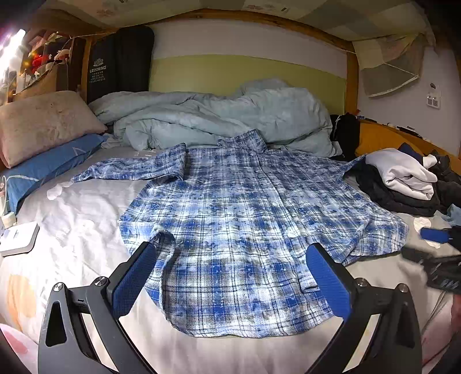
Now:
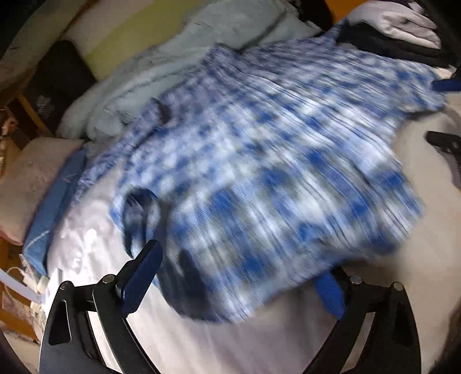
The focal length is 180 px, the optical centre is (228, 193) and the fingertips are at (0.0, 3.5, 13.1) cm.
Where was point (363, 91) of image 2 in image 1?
[336, 231]
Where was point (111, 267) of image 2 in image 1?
[105, 267]
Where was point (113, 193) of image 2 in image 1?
[123, 206]
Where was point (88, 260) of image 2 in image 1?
[80, 243]
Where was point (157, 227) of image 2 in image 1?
[168, 264]
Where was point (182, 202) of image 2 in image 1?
[189, 256]
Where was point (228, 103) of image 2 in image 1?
[241, 195]
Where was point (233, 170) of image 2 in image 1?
[229, 253]
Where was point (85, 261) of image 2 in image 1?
[73, 240]
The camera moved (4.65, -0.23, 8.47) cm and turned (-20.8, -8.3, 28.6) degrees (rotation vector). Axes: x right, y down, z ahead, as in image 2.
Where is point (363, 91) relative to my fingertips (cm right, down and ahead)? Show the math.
In image 1: (336, 231)
Lens distortion: too large to triangulate
Depth ≈ 14.7 cm
Right of the camera ≈ 16.8 cm
Down from the camera ≈ -12.8 cm
From the fingertips = (right, down, depth) - fingertips = (16.8, -12.8, 14.7) - (0.0, 3.5, 13.1) = (16.8, -16.3, 1.6) cm
If I closed now, would that point be between the fingertips? no
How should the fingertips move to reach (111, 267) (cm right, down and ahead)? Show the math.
In image 1: (105, 267)
Lens distortion: too large to triangulate
Depth ≈ 16.7 cm
Right of the camera ≈ -13.9 cm
Down from the camera ≈ 8.8 cm
From the fingertips = (right, down, depth) - fingertips = (-13.9, 8.8, 16.7) - (0.0, 3.5, 13.1) = (-13.9, 5.3, 3.6) cm
If I closed now, would that point be between the fingertips? no
